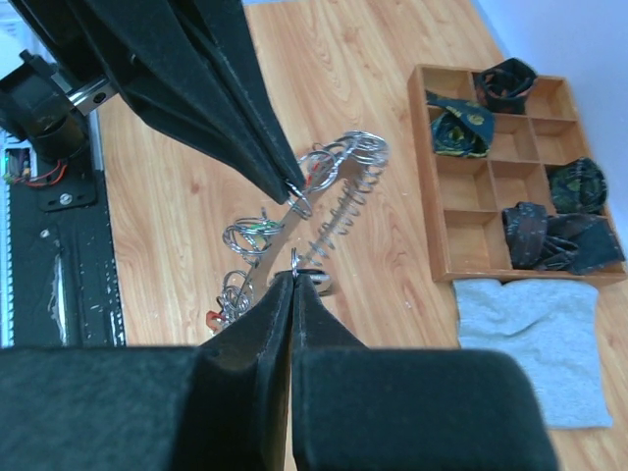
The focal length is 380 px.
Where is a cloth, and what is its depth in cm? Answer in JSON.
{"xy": [463, 131], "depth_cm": 57.3}
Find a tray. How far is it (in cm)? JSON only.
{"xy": [465, 191], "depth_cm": 57.9}
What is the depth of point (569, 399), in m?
0.47
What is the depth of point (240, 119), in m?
0.14
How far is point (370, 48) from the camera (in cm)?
67.4
